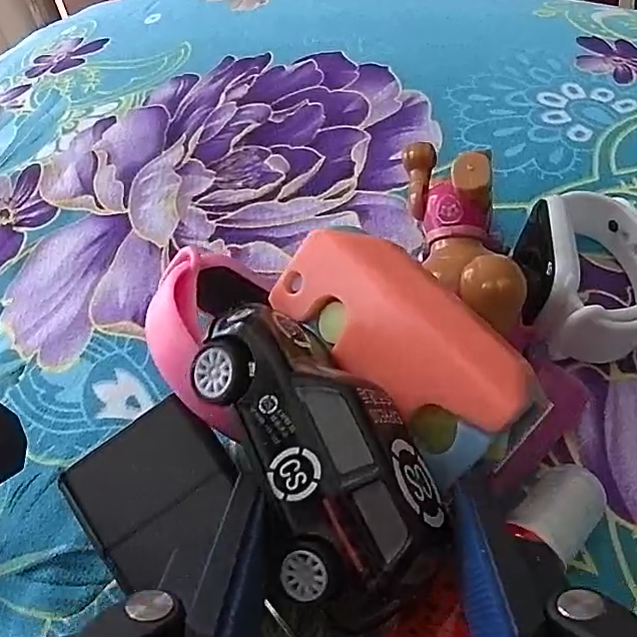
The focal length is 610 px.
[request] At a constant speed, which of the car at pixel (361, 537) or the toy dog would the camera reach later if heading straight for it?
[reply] the toy dog
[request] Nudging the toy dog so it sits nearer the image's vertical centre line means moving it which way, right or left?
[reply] left
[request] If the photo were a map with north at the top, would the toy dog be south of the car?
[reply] no
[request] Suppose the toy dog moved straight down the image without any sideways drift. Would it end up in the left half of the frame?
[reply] no
